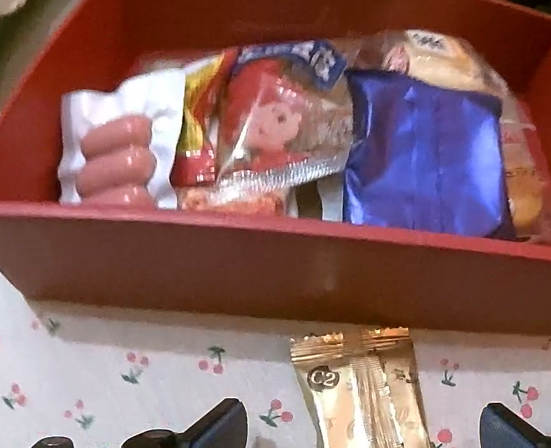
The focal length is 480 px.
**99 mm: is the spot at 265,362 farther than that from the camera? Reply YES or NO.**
YES.

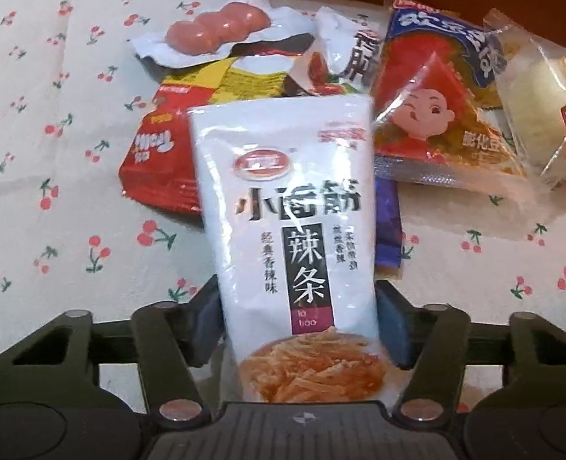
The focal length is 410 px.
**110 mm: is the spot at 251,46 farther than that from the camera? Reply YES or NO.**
YES.

